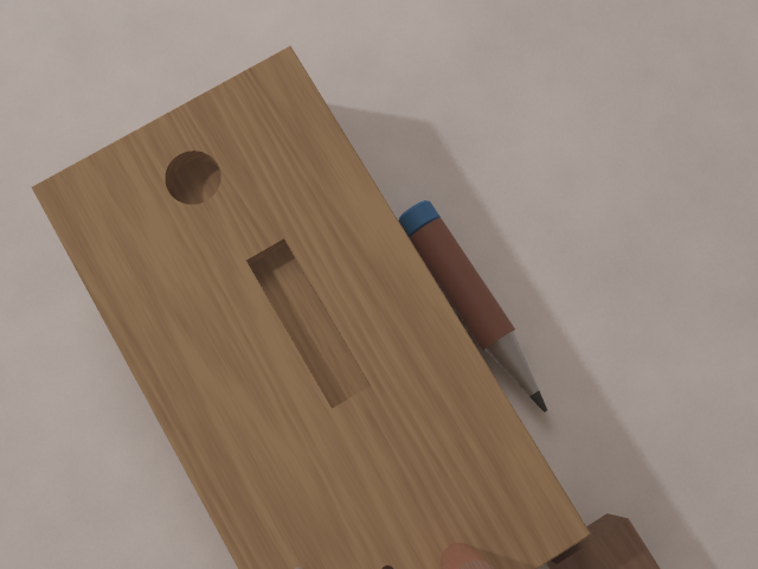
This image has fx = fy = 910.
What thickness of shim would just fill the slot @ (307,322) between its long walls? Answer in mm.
15 mm
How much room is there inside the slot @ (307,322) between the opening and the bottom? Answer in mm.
8 mm
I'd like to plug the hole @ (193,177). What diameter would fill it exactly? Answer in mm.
19 mm
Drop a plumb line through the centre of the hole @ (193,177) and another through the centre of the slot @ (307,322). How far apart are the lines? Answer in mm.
63 mm
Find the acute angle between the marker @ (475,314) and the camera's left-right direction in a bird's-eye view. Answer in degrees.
58°
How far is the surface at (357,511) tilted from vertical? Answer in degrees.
90°
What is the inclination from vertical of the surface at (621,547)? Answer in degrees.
90°
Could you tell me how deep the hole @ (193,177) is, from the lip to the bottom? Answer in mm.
11 mm
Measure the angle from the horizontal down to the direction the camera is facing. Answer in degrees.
79°
